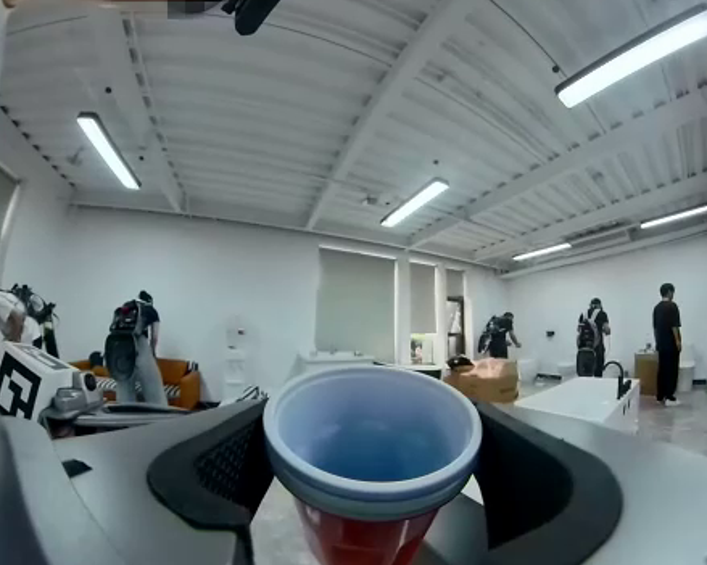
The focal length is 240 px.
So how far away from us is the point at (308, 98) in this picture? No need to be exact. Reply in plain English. Along the camera's viewing axis, the point at (308, 98) is 1.6 m out.
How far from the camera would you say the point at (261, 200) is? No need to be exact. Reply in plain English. Measured from the camera, the point at (261, 200) is 3.2 m away.
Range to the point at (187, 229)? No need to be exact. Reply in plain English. The depth of the point at (187, 229) is 3.2 m.
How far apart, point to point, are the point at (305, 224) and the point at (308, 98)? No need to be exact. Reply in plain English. The segment joining the point at (305, 224) and the point at (308, 98) has a length of 2.1 m.
